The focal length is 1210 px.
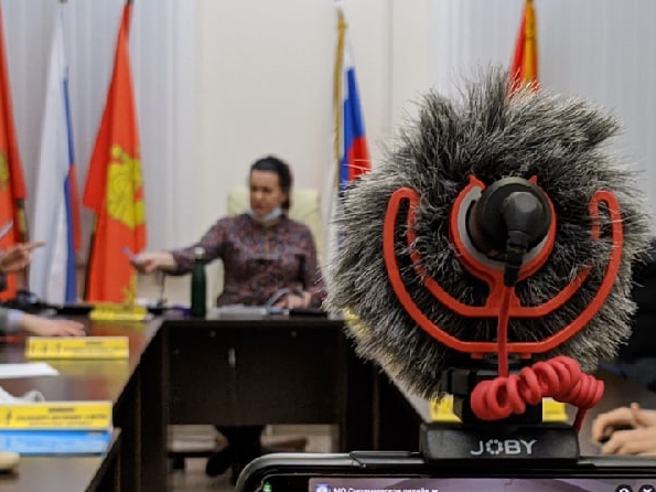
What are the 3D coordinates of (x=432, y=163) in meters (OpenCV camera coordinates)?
(0.05, -0.04, 0.61)

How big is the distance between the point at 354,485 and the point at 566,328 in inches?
5.3

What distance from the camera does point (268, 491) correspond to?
0.62m

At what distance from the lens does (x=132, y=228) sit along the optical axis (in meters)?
5.71

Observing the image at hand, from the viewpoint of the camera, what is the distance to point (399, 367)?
2.02 ft

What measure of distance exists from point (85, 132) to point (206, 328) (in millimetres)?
1630

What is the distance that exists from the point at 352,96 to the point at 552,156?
5197 mm

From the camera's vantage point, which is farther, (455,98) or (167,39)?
(167,39)

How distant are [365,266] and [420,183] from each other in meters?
0.05

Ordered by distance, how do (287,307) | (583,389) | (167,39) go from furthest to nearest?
(167,39)
(287,307)
(583,389)

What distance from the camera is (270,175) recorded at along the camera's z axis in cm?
513

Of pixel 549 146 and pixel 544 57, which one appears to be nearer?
pixel 549 146

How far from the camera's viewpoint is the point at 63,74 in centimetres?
567

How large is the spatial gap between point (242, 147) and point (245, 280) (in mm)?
953

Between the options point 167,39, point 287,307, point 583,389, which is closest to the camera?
point 583,389

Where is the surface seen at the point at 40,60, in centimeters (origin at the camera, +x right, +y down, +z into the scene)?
(-135, -87, 578)

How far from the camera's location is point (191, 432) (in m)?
6.02

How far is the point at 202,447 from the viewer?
550cm

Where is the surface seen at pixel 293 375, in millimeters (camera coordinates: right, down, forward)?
(-131, 501, 4681)

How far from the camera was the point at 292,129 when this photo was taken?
19.5 ft

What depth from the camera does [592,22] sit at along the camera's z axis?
19.3 feet

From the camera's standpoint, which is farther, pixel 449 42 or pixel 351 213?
pixel 449 42

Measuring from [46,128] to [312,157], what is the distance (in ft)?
4.15
